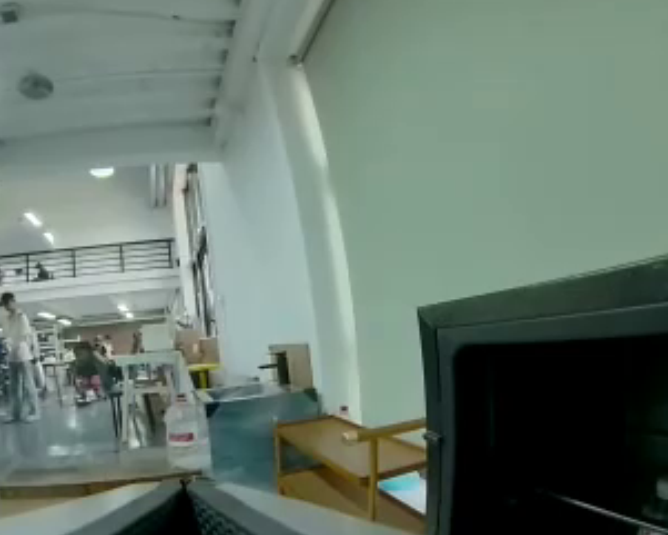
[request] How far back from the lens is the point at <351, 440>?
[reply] It's 76.9 centimetres away.
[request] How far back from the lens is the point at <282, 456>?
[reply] It's 132.2 centimetres away.
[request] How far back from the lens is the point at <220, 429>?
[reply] It's 123.5 centimetres away.
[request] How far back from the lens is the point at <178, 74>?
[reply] It's 206.5 centimetres away.
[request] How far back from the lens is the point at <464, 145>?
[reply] It's 108.9 centimetres away.
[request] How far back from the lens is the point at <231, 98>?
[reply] It's 226.8 centimetres away.
